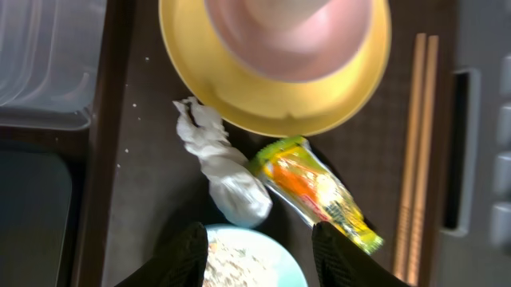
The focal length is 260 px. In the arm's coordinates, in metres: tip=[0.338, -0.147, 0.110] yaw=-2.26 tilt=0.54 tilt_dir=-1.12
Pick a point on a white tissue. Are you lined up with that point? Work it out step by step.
White tissue: pixel (238, 192)
Spot straight below the gripper: (224, 195)
Offset right in the image ≈ 0.009 m
Offset up in the image ≈ 0.003 m
Image right, in the arm's axes = (cos(yaw), sin(yaw)) = (cos(-2.26), sin(-2.26)) = (-0.636, -0.772)
Image up, in the arm's axes = (-sin(yaw), cos(yaw)) = (0.772, -0.636)
Move = offset right × image right + offset up × image up = 0.009 × (-0.636, -0.772) + 0.003 × (0.772, -0.636) = (-0.003, -0.009) m
Target = tip + move = (0.338, -0.147) + (-0.003, -0.009) = (0.335, -0.156) m
Length of the move = √((-0.003)² + (-0.009)²) = 0.009 m
Lined up (within 0.02 m)? 0.009 < 0.02, so yes
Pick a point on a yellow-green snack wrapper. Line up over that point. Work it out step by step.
Yellow-green snack wrapper: pixel (286, 166)
Spot straight below the gripper: (224, 195)
Offset right in the image ≈ 0.047 m
Offset up in the image ≈ 0.020 m
Image right, in the arm's axes = (cos(yaw), sin(yaw)) = (cos(-2.26), sin(-2.26)) = (-0.636, -0.772)
Image up, in the arm's axes = (-sin(yaw), cos(yaw)) = (0.772, -0.636)
Move = offset right × image right + offset up × image up = 0.047 × (-0.636, -0.772) + 0.020 × (0.772, -0.636) = (-0.014, -0.049) m
Target = tip + move = (0.338, -0.147) + (-0.014, -0.049) = (0.324, -0.196) m
Length of the move = √((-0.014)² + (-0.049)²) = 0.051 m
Lined up to begin with (within 0.02 m)? 0.051 ≥ 0.02, so no
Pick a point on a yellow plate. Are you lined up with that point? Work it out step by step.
Yellow plate: pixel (277, 108)
Spot straight below the gripper: (224, 195)
Offset right in the image ≈ 0.044 m
Offset up in the image ≈ 0.066 m
Image right, in the arm's axes = (cos(yaw), sin(yaw)) = (cos(-2.26), sin(-2.26)) = (-0.636, -0.772)
Image up, in the arm's axes = (-sin(yaw), cos(yaw)) = (0.772, -0.636)
Move = offset right × image right + offset up × image up = 0.044 × (-0.636, -0.772) + 0.066 × (0.772, -0.636) = (0.023, -0.076) m
Target = tip + move = (0.338, -0.147) + (0.023, -0.076) = (0.361, -0.223) m
Length of the move = √(0.023² + (-0.076)²) = 0.079 m
Lined up (within 0.02 m)? 0.079 ≥ 0.02, so no
